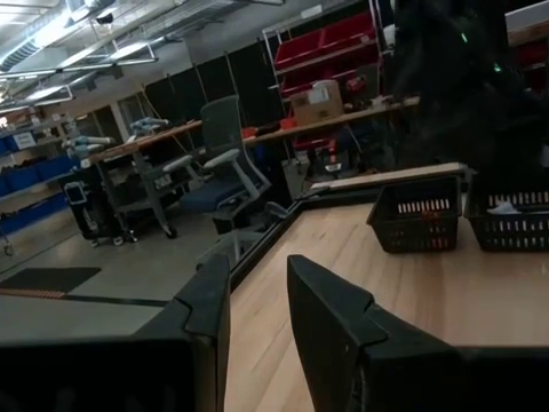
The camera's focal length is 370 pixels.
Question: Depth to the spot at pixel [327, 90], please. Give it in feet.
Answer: 8.7

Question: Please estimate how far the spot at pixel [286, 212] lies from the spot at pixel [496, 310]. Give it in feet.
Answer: 1.4

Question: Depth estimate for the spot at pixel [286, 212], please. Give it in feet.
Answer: 2.4

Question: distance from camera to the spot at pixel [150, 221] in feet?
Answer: 13.2

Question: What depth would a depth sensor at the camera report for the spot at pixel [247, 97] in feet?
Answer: 13.0

